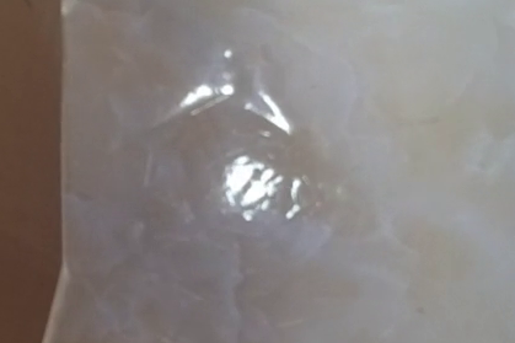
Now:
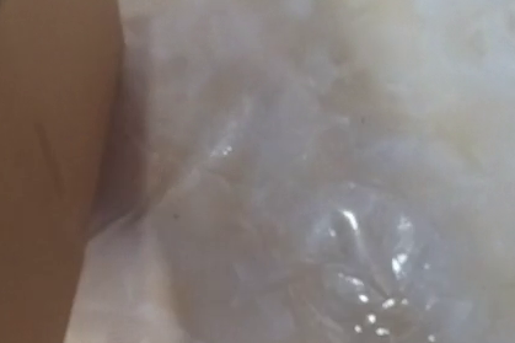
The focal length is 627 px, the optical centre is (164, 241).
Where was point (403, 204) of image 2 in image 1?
[309, 32]
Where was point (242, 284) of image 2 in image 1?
[121, 124]
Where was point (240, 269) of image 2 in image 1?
[118, 108]
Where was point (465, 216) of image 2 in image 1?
[379, 47]
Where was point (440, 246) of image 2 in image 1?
[352, 78]
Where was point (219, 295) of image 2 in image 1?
[94, 138]
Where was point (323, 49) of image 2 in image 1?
out of view
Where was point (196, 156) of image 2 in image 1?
out of view
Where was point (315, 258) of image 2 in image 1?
[207, 92]
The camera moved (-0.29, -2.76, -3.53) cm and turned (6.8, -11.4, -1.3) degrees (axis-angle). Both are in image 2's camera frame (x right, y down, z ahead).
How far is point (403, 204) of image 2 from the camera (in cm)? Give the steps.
Match in image 1: (309, 32)
Lens distortion: too large to triangulate
Depth ≈ 21.1 cm
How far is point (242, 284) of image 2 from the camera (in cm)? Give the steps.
Match in image 1: (121, 124)
Lens distortion: small
Without the rotation = (121, 124) rotated by (-6.8, 11.4, 1.3) degrees = (248, 200)
Disparity in y = 200 − 284 = -84 px
Pixels from centre = 200 − 241 = -41 px
Depth = (focal length × move down − pixels from centre × move ahead) / disparity = (627 × (-2.76) − (-41) × (-3.53)) / (-84) = (-1730.52 − 144.73) / (-84) = -1875.25 / (-84) = 22.3 cm
